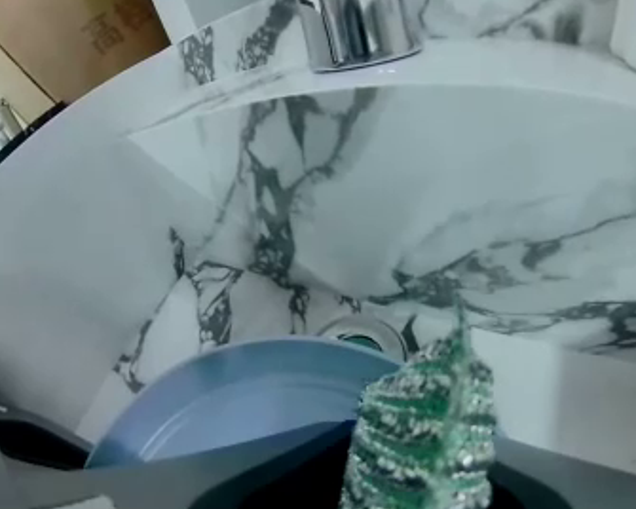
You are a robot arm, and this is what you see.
[INFO] far object the sink drain near column 357, row 333 vs the green sparkly scrubber near column 412, row 502: the sink drain
[INFO] distance the sink drain near column 357, row 333 to the spot at pixel column 587, row 454: 14.3 cm
[INFO] the plate near column 236, row 390 depth estimate: 14.8 cm
[INFO] estimated depth of the spot at pixel column 414, row 147: 8.7 cm
[INFO] depth at the spot at pixel column 255, row 200: 15.9 cm
